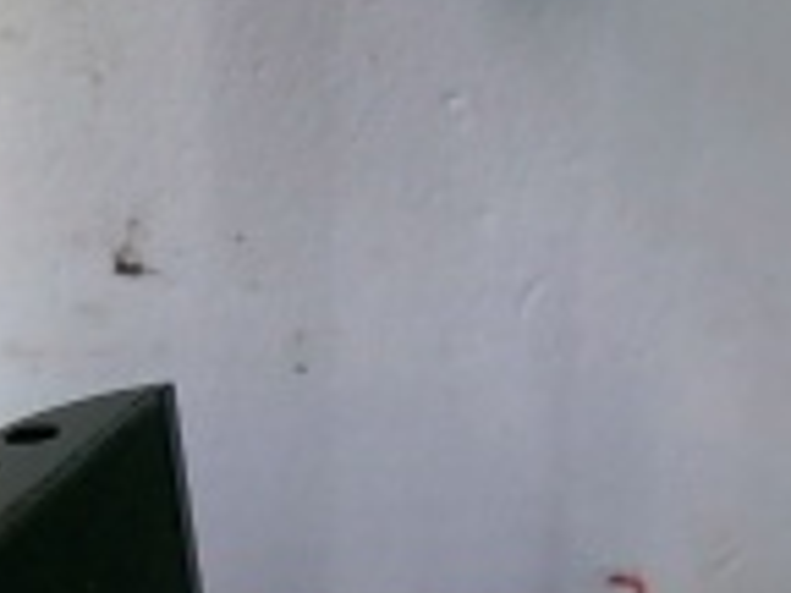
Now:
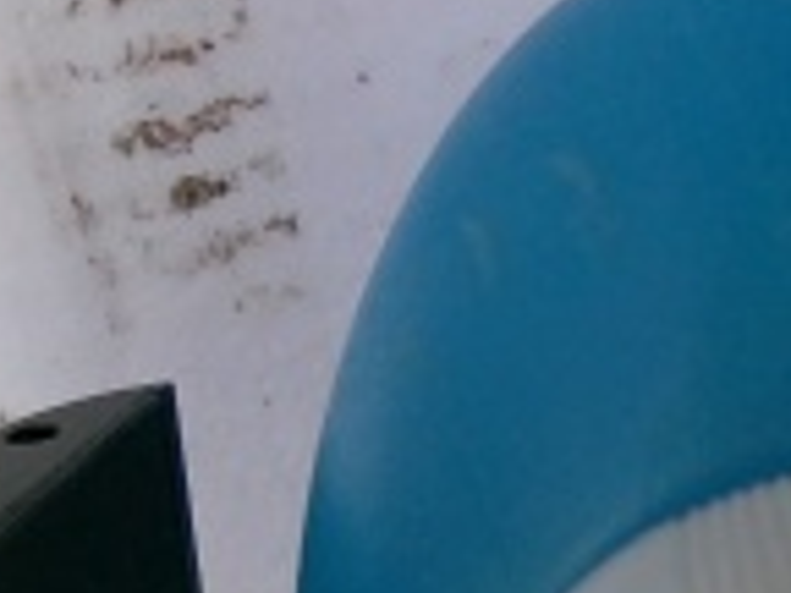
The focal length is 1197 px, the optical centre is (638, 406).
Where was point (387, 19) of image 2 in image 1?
out of view
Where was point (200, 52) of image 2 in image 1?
out of view
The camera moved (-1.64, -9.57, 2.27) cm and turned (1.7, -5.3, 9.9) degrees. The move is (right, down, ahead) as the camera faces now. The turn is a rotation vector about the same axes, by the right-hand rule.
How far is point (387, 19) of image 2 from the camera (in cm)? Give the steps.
Same point in image 1: out of view, so can't triangulate
Estimated depth ~ 20.1 cm
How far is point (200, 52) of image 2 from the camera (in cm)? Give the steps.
Same point in image 1: out of view, so can't triangulate
Estimated depth ~ 20.2 cm
